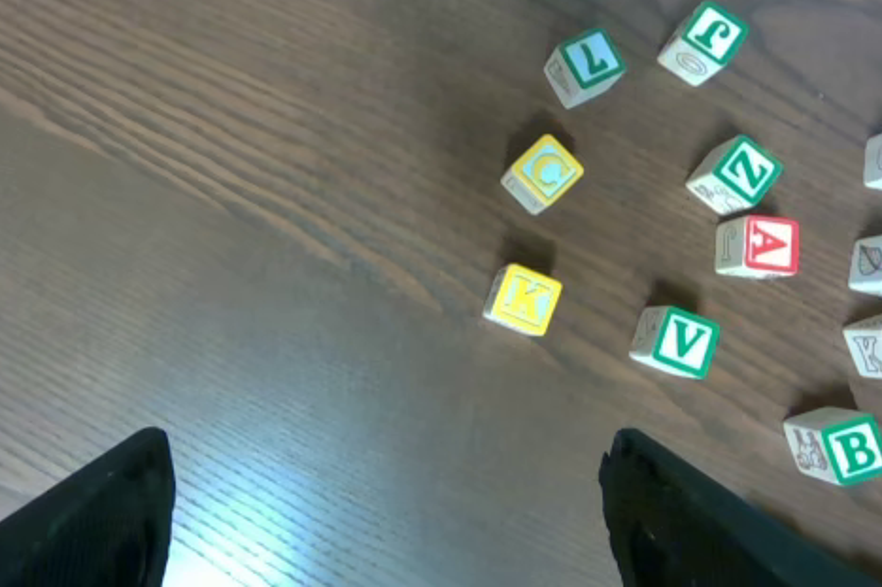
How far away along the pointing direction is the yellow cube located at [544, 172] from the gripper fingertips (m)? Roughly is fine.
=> That'd be 0.25 metres.
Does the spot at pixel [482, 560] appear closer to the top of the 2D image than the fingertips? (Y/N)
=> N.
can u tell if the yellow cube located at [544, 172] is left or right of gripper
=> right
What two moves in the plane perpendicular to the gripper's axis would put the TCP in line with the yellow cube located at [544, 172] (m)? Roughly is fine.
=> Move the gripper 0.09 metres right and 0.04 metres down.
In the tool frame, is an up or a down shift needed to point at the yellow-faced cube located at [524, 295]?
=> Move the gripper down.
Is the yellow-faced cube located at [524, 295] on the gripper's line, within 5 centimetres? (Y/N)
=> N.
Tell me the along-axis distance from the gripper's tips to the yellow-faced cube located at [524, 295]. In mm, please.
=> 208 millimetres.
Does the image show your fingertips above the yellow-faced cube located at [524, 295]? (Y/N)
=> N.
